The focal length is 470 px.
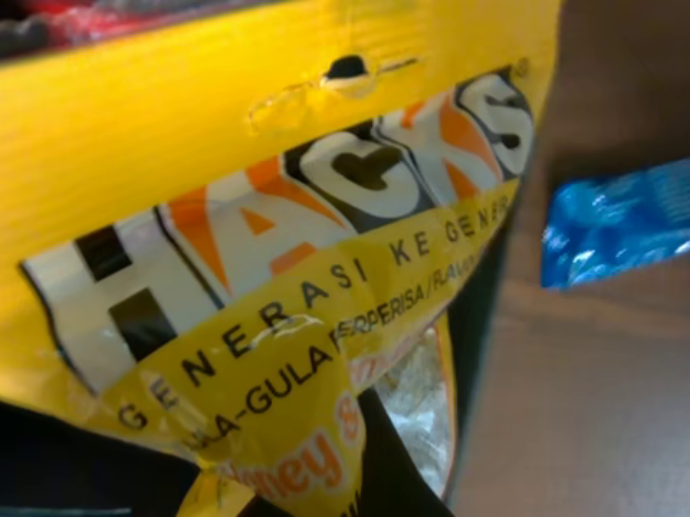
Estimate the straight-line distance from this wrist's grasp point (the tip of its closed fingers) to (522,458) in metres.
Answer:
0.220

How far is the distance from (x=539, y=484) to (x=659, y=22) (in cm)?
26.0

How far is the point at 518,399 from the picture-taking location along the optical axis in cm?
26.3

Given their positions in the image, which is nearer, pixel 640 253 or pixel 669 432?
pixel 640 253

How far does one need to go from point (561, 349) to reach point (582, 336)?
0.56 inches

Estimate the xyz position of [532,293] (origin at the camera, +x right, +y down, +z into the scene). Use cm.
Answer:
(10.1, 1.9, 25.3)

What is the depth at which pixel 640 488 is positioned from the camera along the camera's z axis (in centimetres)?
28.4

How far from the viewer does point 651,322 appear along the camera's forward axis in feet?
0.871

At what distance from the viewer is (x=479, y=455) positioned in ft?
0.874

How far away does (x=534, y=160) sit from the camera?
9.49 inches

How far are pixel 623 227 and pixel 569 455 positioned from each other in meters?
0.143

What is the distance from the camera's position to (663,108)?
245 millimetres

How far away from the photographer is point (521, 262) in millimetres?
250

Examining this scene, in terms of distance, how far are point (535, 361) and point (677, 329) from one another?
3.41 inches

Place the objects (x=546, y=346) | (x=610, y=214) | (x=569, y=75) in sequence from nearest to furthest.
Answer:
1. (x=610, y=214)
2. (x=569, y=75)
3. (x=546, y=346)

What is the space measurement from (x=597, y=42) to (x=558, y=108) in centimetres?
3.7

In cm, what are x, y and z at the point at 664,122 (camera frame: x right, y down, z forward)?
(16.9, -7.2, 24.6)

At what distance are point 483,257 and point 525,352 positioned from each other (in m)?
0.060

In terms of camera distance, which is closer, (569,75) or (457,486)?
(569,75)

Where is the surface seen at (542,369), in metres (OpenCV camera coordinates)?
(0.111, 0.062, 0.262)

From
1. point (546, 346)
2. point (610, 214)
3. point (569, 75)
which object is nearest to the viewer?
point (610, 214)

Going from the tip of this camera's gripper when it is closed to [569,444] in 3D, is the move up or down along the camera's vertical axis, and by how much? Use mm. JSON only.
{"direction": "down", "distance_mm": 74}

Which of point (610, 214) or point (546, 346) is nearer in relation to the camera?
point (610, 214)

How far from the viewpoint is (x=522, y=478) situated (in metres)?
0.273

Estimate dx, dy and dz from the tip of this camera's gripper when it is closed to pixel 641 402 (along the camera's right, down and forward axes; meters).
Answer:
(0.175, 0.050, 0.179)

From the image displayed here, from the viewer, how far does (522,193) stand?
24.3cm
